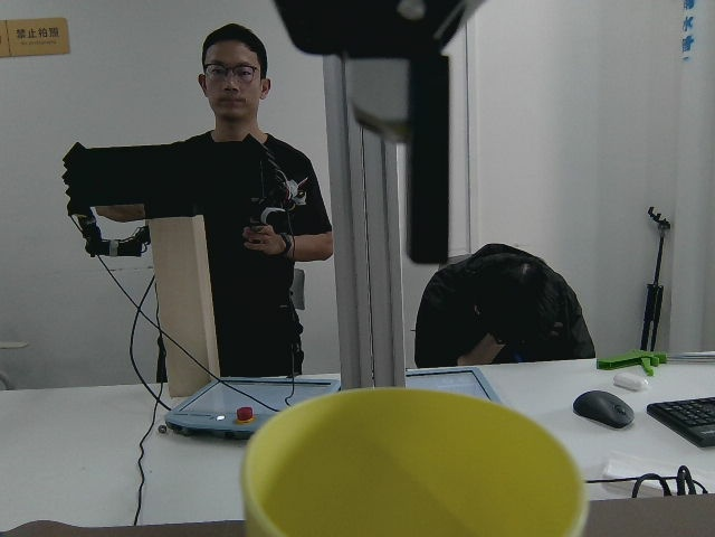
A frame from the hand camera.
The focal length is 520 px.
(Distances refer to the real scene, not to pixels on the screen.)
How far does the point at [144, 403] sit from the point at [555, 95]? 2138 mm
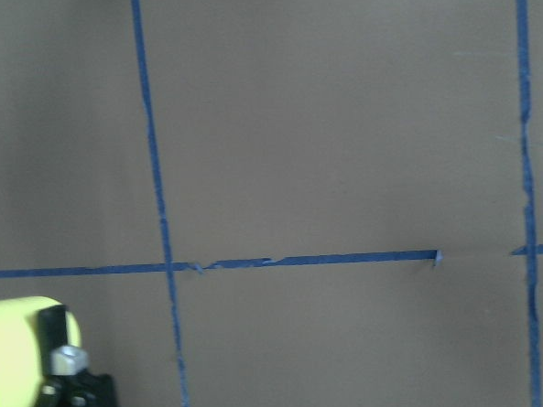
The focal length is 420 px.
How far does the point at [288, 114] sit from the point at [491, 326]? 314 mm
